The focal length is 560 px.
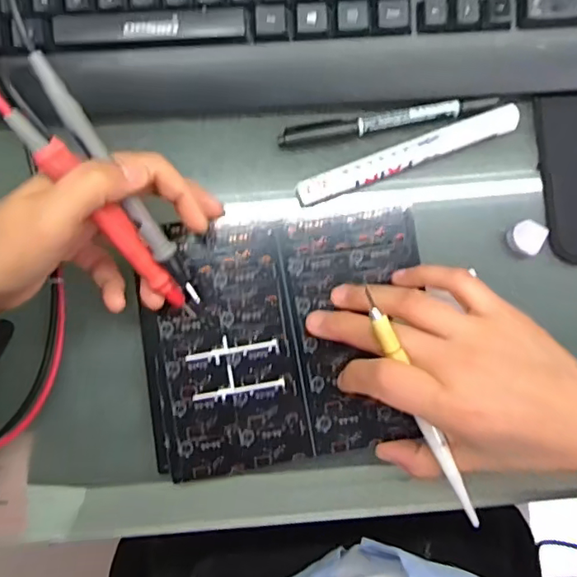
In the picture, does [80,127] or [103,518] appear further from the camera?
[103,518]

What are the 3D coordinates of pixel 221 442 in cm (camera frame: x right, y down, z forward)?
(-4.0, 9.2, 33.5)

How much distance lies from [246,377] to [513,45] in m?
0.258

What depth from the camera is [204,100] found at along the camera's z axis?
1.131 feet

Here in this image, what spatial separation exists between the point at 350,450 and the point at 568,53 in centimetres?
27.3

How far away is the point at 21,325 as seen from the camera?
347mm

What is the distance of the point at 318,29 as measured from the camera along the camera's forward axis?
1.085 feet

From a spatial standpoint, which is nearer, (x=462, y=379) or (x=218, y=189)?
(x=462, y=379)

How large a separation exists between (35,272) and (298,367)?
156mm

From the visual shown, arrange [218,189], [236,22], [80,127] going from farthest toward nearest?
[218,189] → [236,22] → [80,127]

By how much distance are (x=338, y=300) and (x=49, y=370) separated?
18.1 cm

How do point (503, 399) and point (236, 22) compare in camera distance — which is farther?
point (236, 22)

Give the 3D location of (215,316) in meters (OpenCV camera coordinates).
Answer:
(-0.044, 0.017, 0.339)

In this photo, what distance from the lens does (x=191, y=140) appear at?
1.161ft

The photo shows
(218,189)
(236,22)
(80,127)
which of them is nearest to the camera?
(80,127)

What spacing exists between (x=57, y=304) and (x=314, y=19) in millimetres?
230

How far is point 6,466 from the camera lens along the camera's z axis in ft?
1.140

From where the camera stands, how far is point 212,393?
337mm

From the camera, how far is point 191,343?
0.338 m

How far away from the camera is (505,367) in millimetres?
285

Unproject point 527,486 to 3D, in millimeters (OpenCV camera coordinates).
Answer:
(152, 126, 355)

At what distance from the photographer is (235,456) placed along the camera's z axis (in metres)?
0.335

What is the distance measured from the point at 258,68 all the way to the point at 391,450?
24.2cm
